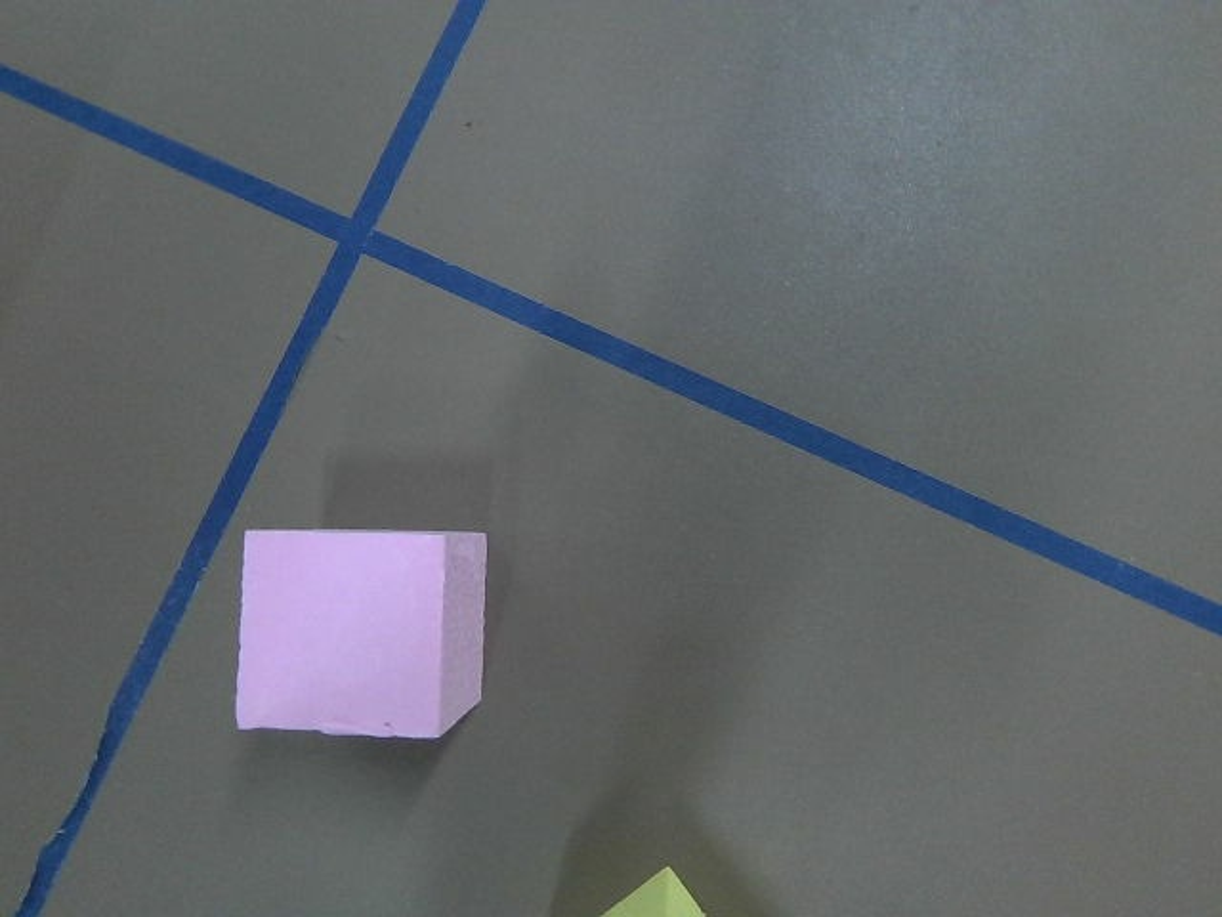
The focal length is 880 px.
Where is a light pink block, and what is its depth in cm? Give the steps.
Pixel: (363, 621)
Edges: (357, 733), (364, 531)
Size in the image = sqrt((364 - 357)^2 + (733 - 531)^2) = 202 px
Real size: about 6.0 cm
Distance = focal length * real size / size in the image = 880 * 6.0 / 202 = 26.1 cm
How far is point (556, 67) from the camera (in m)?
0.338
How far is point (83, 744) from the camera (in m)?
0.328
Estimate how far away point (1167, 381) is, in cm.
31.7
